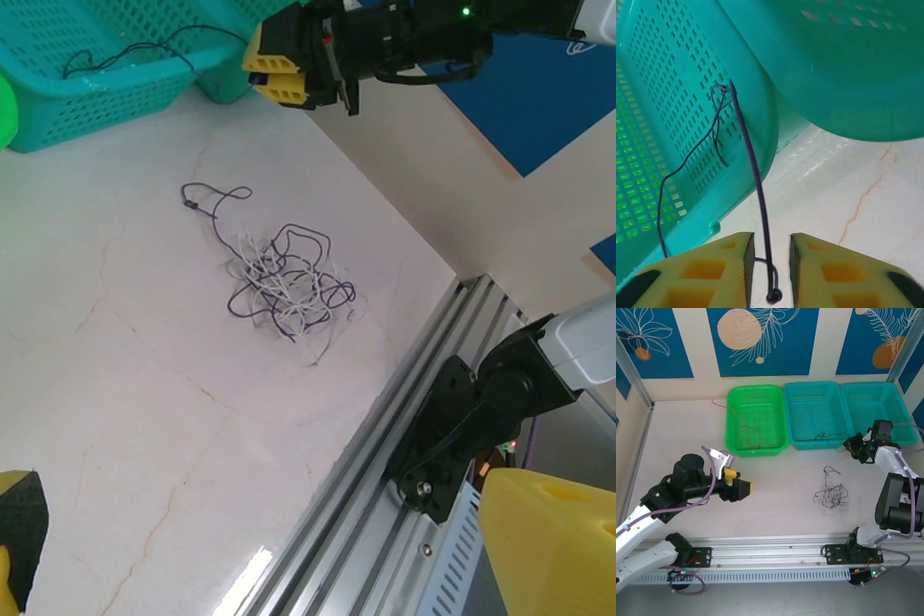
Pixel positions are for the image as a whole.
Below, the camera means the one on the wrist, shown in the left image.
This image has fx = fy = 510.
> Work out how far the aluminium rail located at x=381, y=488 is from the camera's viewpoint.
about 439 millimeters
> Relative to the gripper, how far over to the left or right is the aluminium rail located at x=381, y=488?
right: 108 millimeters
